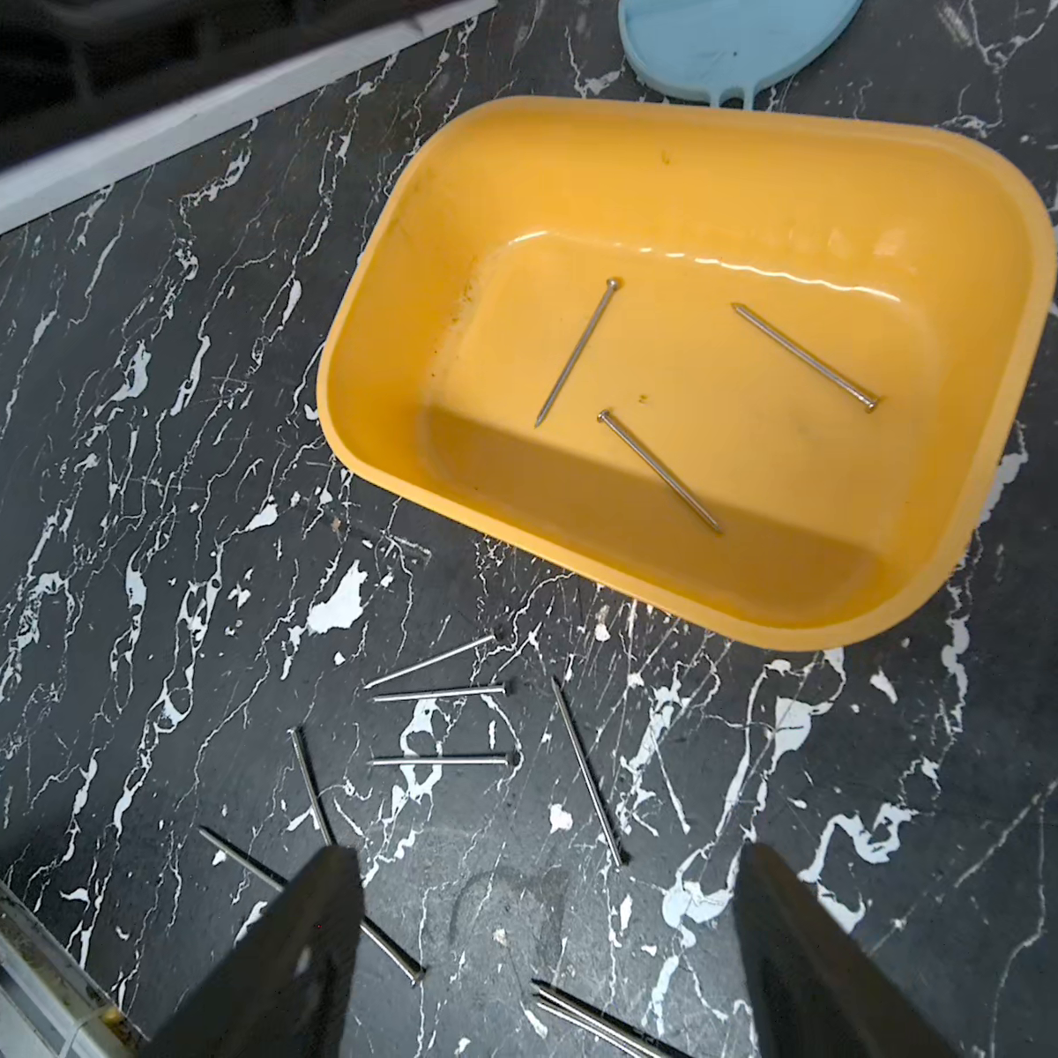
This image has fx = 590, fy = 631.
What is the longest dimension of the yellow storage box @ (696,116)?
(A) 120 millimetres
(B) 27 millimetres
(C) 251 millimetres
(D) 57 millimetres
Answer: (C)
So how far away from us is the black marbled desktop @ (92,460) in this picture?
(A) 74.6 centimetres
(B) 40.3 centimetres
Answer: (B)
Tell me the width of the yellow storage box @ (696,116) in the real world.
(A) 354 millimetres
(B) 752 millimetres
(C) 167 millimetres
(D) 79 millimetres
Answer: (C)
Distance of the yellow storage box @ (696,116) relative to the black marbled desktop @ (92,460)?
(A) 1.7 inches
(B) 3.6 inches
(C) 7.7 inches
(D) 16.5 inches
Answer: (D)
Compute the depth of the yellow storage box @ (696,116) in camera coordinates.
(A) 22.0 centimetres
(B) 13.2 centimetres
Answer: (A)
